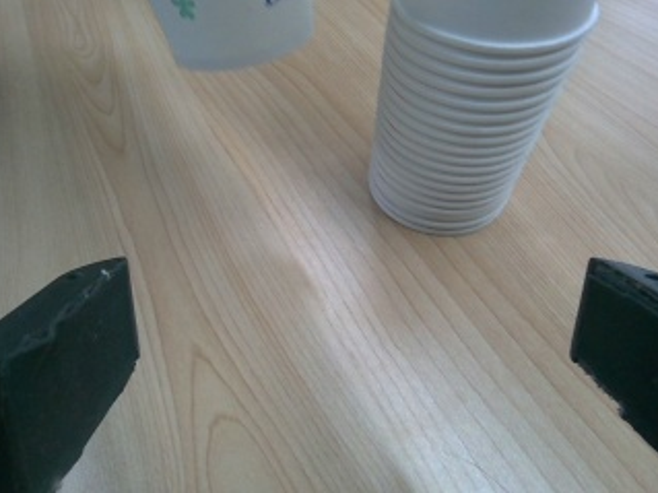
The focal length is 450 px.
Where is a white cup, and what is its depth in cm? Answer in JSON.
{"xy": [229, 34], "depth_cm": 14.7}
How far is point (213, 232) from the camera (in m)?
0.226
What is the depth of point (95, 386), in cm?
7.2
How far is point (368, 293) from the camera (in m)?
0.203
